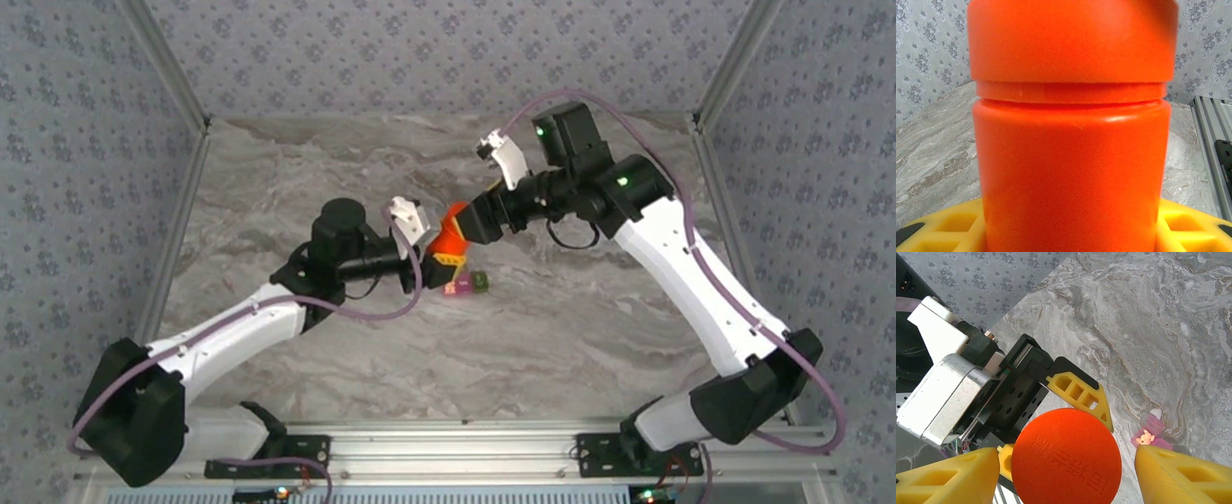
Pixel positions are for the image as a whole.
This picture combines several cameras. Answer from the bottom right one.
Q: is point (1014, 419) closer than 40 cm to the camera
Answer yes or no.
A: Yes
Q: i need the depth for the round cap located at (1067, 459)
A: It's roughly 8.8 cm from the lens.
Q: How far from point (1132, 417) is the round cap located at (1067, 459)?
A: Looks like 32.3 cm.
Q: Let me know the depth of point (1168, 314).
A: Somewhere near 43.0 cm.
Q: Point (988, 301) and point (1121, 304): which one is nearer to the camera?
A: It looks like point (1121, 304) is nearer.
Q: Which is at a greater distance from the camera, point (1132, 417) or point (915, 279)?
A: My answer is point (1132, 417).
